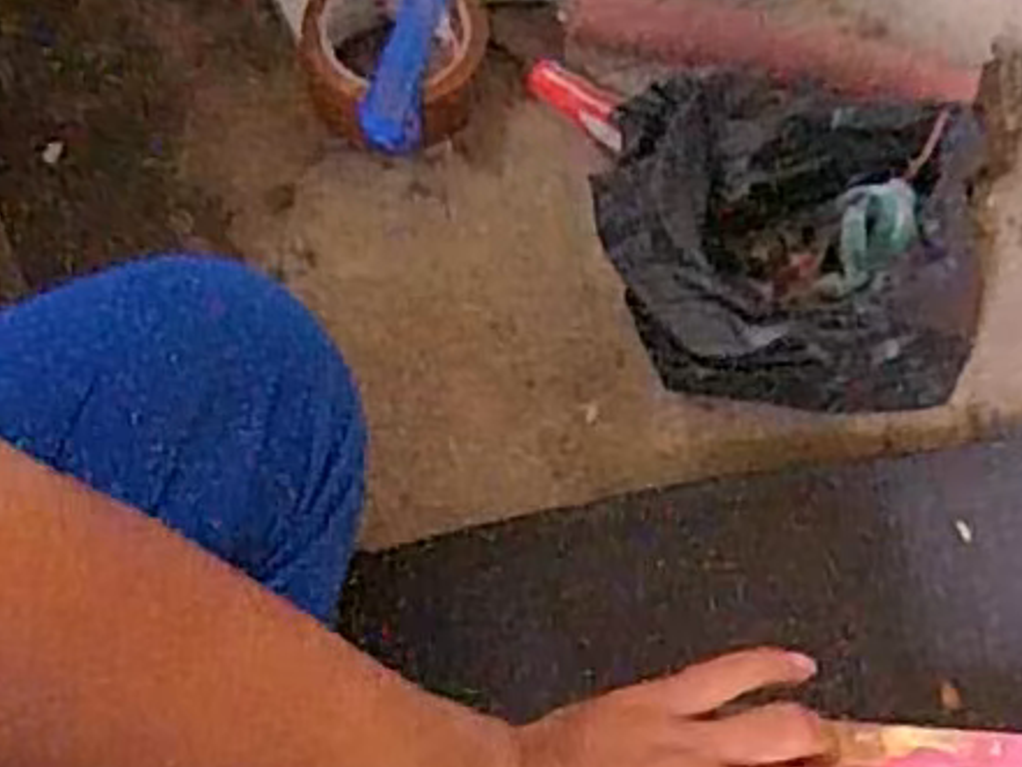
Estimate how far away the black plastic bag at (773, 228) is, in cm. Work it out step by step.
Endpoints: (599, 243), (985, 243)
True size ≈ 19.3 cm
Size in pixels = 985 - 599 = 386 px
Focal length ≈ 1350 px
Distance from the camera = focal length × true size / size in pixels = 1350 × 19.3 / 386 = 67.5 cm
